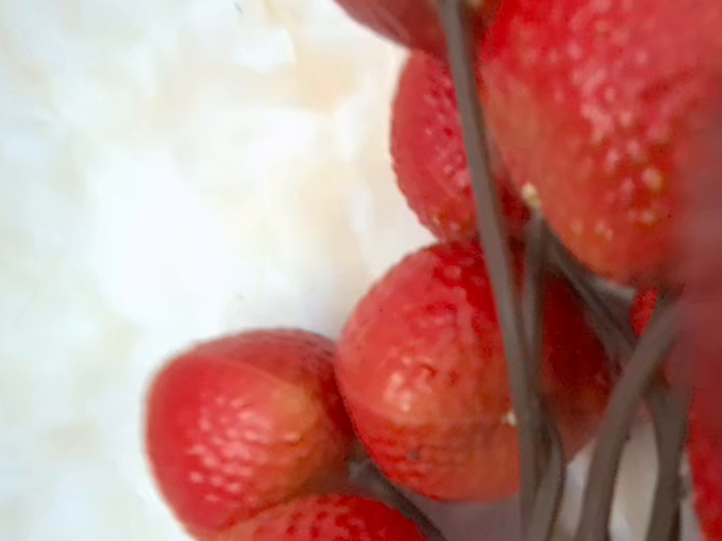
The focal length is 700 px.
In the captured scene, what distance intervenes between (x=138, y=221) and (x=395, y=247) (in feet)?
0.177

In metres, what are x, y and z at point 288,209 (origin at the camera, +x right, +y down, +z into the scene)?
(-0.012, -0.010, 0.148)

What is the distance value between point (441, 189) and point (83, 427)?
0.091m

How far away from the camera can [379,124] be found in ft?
0.478

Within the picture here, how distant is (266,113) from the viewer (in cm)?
15.6

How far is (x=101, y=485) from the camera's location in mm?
150

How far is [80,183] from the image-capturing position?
6.60 inches

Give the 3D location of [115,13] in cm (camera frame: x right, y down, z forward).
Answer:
(-4.7, -4.8, 17.5)

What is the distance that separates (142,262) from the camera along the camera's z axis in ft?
0.518

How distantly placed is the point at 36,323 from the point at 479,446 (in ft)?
0.348

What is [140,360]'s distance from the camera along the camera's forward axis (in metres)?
0.153

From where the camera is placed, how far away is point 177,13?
169 mm

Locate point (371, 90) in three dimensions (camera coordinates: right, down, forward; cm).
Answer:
(0.4, -3.2, 14.8)

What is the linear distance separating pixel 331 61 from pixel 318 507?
8.7 cm

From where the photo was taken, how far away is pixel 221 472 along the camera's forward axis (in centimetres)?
11.0

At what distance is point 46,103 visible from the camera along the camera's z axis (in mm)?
176

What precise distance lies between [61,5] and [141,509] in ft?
0.333

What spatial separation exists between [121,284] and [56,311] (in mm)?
15
